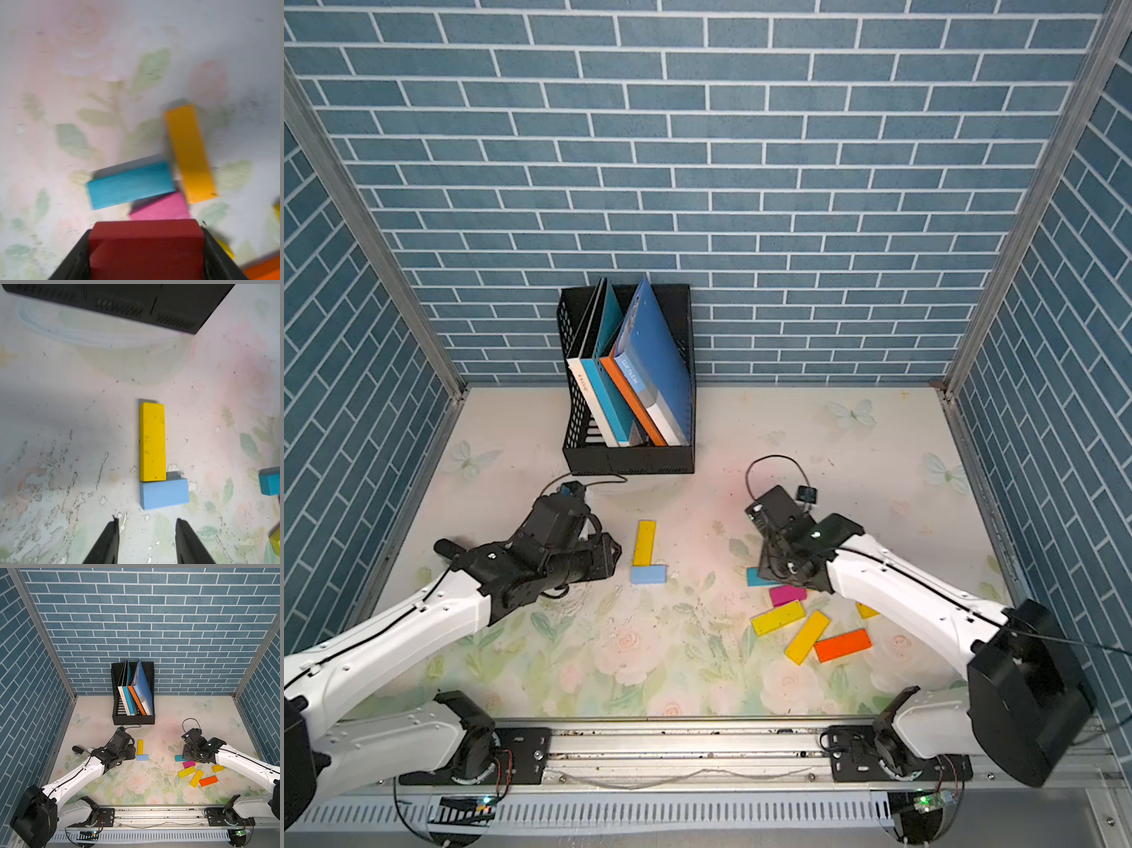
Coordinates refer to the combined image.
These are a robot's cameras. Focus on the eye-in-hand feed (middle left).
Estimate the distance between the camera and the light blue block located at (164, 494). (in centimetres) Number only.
18.2
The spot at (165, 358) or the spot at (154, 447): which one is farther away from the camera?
spot at (165, 358)
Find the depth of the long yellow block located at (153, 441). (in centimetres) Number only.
19.1
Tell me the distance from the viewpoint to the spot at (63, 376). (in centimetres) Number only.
19.0
